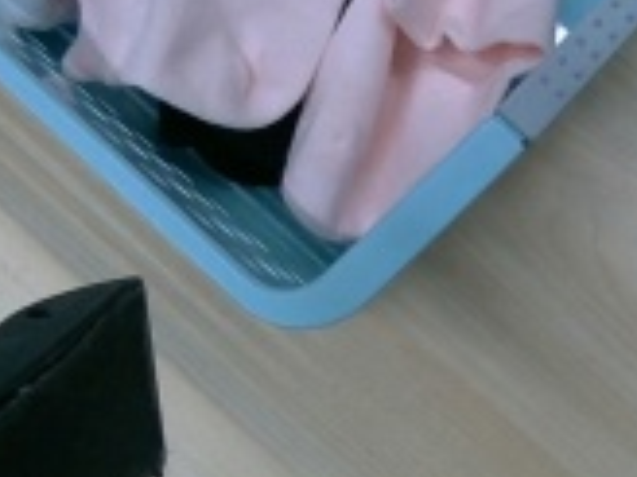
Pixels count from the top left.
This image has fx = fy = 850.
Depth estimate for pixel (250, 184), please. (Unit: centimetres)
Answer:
26.4
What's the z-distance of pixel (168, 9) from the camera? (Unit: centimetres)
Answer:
23.4
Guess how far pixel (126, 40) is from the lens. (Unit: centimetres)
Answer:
23.5
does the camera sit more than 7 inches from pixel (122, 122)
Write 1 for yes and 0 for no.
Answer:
1
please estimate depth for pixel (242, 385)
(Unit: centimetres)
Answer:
26.3
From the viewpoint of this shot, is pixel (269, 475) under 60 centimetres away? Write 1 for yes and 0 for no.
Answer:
1
